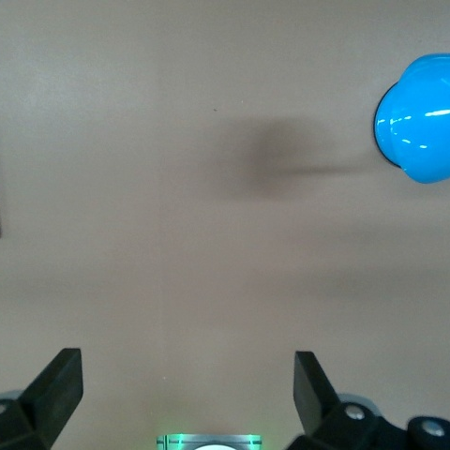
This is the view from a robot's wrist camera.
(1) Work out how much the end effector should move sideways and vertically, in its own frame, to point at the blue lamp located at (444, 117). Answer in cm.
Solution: 20.6 to the right, 13.4 up
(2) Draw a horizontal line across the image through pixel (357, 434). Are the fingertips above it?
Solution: yes
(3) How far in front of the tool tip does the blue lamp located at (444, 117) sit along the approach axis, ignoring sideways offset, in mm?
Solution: 154
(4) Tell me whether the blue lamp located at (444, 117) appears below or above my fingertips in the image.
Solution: above
